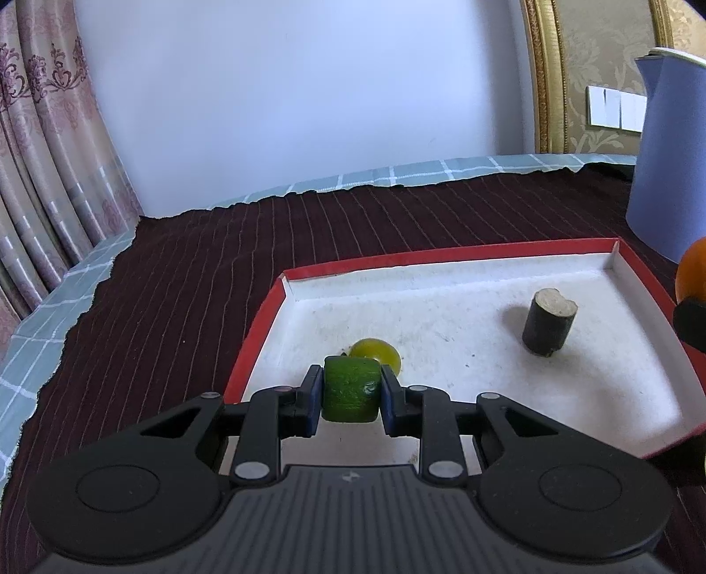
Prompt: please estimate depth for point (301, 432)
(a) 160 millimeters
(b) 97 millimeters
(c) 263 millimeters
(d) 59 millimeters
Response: b

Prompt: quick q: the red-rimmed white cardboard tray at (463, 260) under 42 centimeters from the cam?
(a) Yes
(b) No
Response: a

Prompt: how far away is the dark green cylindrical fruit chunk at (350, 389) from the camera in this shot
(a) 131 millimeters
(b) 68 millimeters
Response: a

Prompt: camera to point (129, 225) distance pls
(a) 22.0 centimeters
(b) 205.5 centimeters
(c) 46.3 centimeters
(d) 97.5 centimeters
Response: d

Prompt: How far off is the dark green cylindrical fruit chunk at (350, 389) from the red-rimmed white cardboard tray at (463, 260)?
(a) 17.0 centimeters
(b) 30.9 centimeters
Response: a

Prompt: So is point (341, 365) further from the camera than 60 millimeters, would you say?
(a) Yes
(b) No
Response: a

